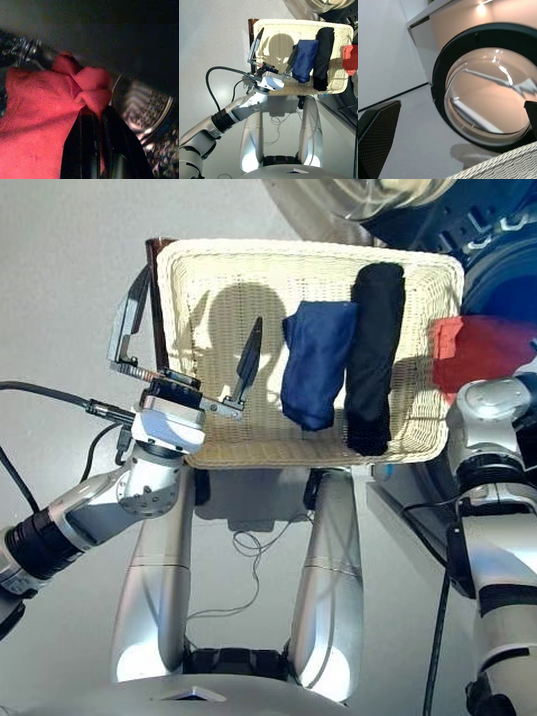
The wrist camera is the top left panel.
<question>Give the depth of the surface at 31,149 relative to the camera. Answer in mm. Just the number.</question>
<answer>113</answer>
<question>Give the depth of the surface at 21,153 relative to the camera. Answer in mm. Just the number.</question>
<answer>114</answer>
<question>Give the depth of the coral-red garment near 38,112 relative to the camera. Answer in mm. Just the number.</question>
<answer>115</answer>
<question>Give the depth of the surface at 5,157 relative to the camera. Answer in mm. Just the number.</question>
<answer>115</answer>
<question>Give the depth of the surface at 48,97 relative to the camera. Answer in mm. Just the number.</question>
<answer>114</answer>
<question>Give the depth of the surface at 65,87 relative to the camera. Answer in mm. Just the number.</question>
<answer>111</answer>
